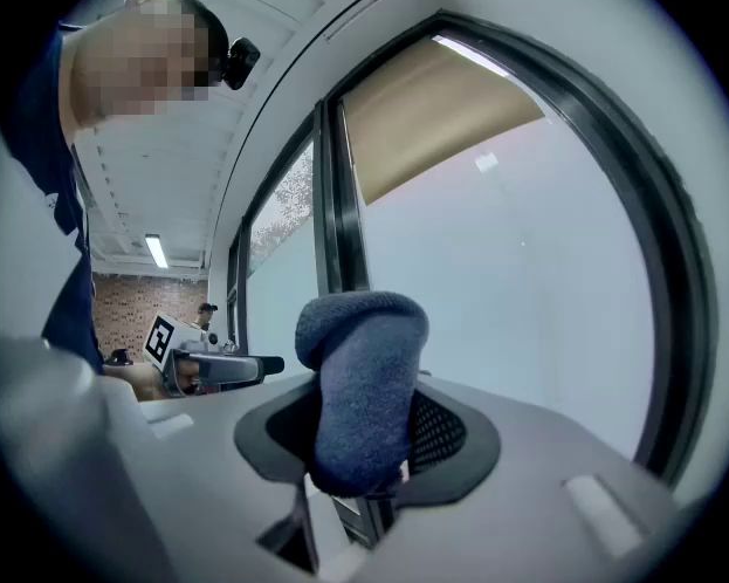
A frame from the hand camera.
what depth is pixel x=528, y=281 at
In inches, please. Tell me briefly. The distance from the camera to pixel x=528, y=281 is 10.5 inches.
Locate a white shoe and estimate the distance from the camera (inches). I can't find the white shoe in this picture.
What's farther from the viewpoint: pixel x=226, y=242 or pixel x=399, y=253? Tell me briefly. In this photo, of pixel x=226, y=242 and pixel x=399, y=253, the more distant one is pixel x=226, y=242.
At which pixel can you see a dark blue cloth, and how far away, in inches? x=362, y=386, 2.9 inches
